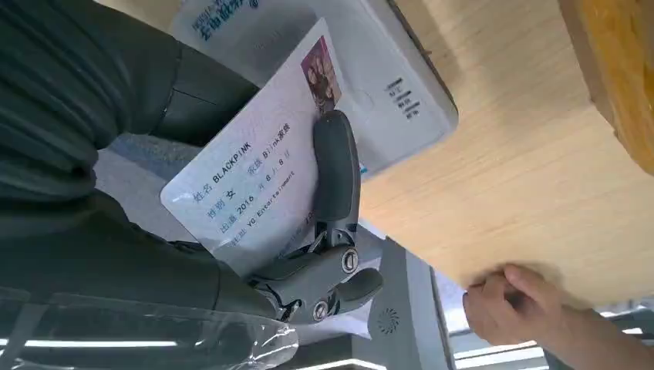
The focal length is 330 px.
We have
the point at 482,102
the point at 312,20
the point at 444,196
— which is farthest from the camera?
the point at 444,196

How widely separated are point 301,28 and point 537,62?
125 mm

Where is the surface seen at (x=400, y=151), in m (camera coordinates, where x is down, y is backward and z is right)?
(-0.019, -0.181, 0.040)

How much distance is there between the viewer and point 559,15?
0.152 m

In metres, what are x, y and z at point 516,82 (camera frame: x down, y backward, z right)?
(-0.057, -0.180, 0.103)

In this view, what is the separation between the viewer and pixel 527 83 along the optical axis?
18.1 cm

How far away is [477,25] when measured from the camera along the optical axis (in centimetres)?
15.7

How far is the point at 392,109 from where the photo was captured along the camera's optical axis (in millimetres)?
159

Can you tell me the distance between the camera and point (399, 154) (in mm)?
183

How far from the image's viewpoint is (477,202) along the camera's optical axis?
0.866ft

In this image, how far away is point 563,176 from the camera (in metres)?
0.240

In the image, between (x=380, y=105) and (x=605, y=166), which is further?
(x=605, y=166)

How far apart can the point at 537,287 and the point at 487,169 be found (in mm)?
189

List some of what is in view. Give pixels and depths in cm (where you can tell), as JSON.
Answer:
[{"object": "card", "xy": [255, 182]}, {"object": "sensor", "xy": [386, 85], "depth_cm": 15.0}]

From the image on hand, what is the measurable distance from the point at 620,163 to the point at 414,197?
0.142 meters

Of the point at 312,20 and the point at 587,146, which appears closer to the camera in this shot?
the point at 312,20

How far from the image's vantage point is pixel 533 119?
20.0 centimetres

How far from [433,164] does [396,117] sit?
80 millimetres
